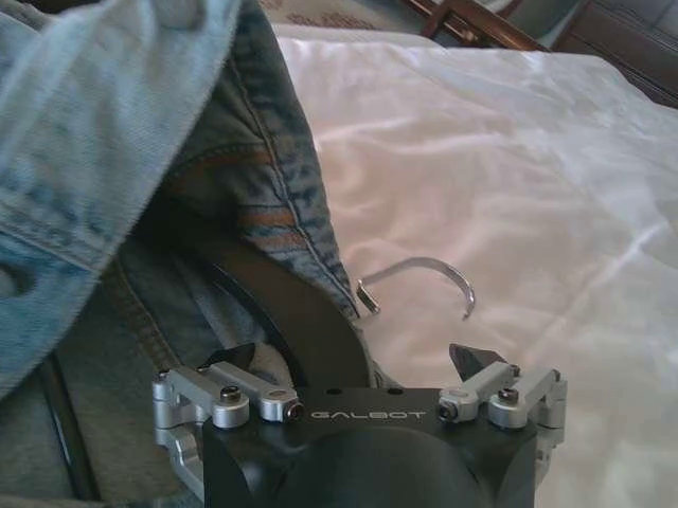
Out of the surface at column 82, row 372 and the surface at column 178, row 80, which one is the farther away? Answer in JSON.
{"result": "surface at column 82, row 372"}
depth from camera for the surface at column 90, row 38
In m, please. Answer in JSON.
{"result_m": 0.157}
Work out how far the surface at column 245, row 205 is from the camera's viewpoint. In m, please. Answer in JSON.
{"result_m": 0.241}
Work out which of the surface at column 207, row 201 and the surface at column 56, row 67 is closer to the camera. Answer in JSON.
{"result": "surface at column 56, row 67"}
The surface at column 56, row 67 and the surface at column 207, row 201: distance? In m, please. Answer in JSON.
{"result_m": 0.101}
What is the depth value of the surface at column 96, row 259? In m, please. Answer in JSON.
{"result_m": 0.155}
